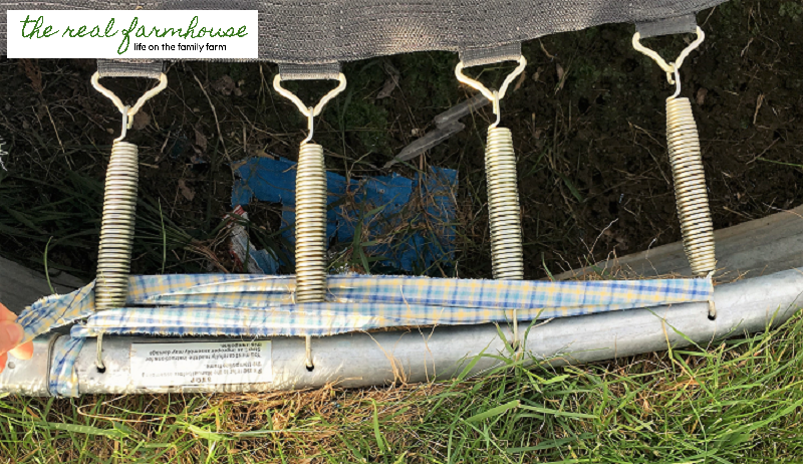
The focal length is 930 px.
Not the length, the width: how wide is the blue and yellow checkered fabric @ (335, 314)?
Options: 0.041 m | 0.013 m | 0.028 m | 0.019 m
0.041 m
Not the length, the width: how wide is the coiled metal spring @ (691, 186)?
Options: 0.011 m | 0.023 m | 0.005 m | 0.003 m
0.023 m
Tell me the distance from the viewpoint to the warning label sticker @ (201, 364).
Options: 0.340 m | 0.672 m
0.672 m
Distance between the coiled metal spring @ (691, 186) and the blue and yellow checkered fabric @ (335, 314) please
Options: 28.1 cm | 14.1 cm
28.1 cm
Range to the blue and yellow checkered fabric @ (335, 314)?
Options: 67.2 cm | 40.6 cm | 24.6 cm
67.2 cm
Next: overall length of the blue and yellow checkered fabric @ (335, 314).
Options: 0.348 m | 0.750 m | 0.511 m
0.511 m
